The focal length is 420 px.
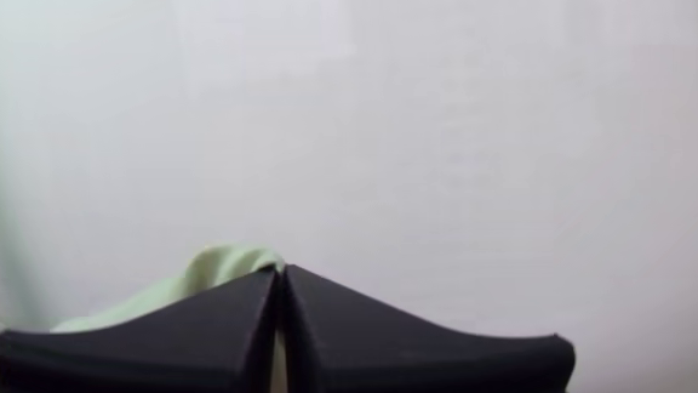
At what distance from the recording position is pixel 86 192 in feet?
1.675

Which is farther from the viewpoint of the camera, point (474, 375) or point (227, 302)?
point (227, 302)

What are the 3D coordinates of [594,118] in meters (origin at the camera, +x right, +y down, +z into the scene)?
(0.290, -0.083, 0.419)

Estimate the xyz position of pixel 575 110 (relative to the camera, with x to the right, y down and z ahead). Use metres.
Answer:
(0.262, -0.091, 0.419)

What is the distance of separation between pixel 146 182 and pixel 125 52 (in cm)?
17.2

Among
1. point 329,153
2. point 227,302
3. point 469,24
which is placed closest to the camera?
point 227,302

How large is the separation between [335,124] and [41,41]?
0.442 m

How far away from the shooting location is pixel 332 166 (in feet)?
1.529

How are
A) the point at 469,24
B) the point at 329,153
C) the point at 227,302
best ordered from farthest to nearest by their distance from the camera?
the point at 329,153
the point at 469,24
the point at 227,302

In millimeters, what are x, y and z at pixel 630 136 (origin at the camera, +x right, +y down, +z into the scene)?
(348, -64, 420)

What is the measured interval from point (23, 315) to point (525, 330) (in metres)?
0.883

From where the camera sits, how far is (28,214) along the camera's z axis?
53.6 cm

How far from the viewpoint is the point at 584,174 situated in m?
0.440

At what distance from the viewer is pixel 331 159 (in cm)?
46.3

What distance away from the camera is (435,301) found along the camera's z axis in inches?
20.04

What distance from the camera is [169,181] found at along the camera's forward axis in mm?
491

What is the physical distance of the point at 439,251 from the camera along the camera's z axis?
487mm

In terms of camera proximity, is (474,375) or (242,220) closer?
(474,375)

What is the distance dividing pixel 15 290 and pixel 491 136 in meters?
0.844

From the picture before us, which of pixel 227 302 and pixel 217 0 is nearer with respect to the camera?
pixel 227 302

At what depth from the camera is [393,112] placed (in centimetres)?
44.1

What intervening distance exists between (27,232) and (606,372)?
3.223ft

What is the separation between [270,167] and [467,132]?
0.739ft
